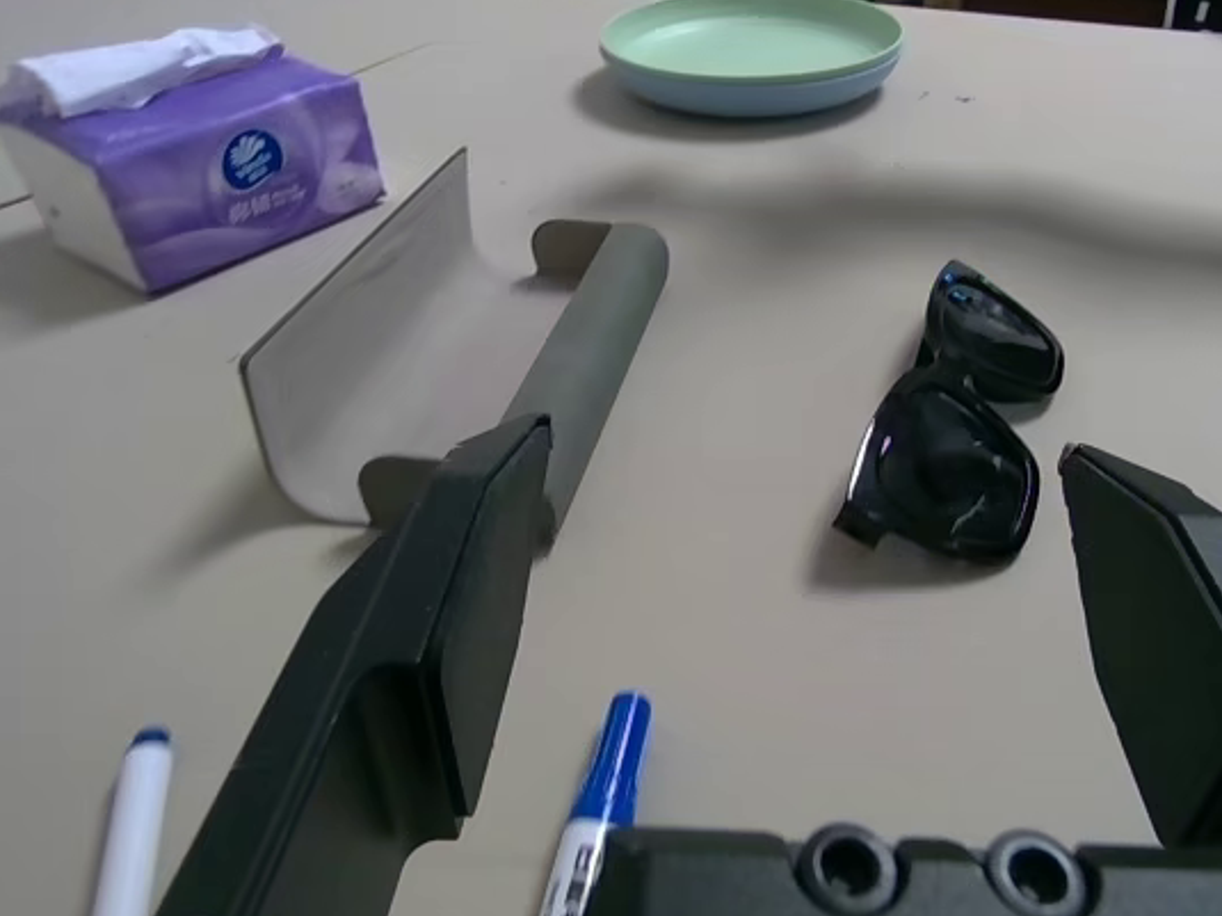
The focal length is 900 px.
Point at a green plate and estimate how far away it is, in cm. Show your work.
Location: (741, 35)
Opposite edges: (604, 30), (898, 42)
Span in the image = sqrt((898 - 604)**2 + (42 - 30)**2) = 294 px
Real span ~ 19.0 cm
Distance from the camera = focal length * real span / span in the image = 900 * 19.0 / 294 = 58.2 cm
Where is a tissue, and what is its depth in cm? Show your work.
Location: (234, 165)
Opposite edges: (176, 86), (213, 270)
Span in the image = sqrt((213 - 176)**2 + (270 - 86)**2) = 188 px
Real span ~ 8.1 cm
Distance from the camera = focal length * real span / span in the image = 900 * 8.1 / 188 = 38.8 cm
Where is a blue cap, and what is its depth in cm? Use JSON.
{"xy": [608, 789], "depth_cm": 19.4}
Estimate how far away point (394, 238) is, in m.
0.313
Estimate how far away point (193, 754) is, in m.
0.213
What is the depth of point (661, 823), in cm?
20.6
